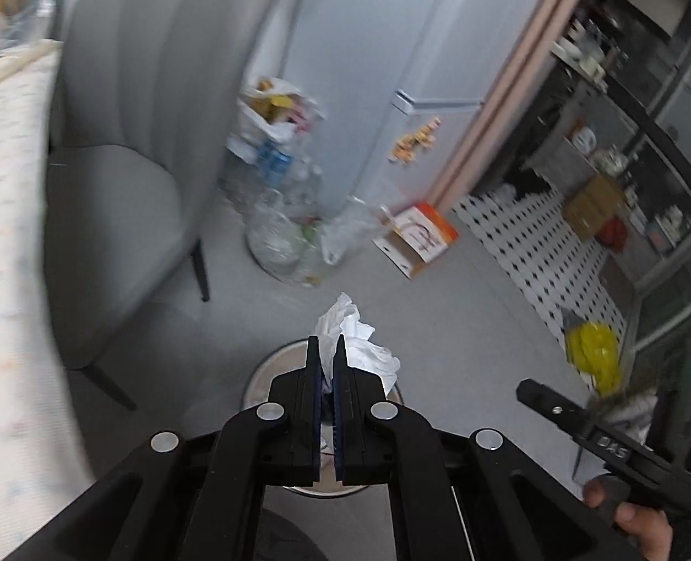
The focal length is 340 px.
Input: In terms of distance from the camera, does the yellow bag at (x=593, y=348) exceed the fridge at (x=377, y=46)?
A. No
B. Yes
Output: B
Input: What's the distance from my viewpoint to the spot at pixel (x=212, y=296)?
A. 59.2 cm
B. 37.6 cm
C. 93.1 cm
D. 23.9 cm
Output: C
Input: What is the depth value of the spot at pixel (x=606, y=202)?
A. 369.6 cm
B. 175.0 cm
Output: B
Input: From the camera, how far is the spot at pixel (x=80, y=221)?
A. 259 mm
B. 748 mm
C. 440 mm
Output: C
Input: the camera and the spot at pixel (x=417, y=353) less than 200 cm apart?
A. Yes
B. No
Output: A
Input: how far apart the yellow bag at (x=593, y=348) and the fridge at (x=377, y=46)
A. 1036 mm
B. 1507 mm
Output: B
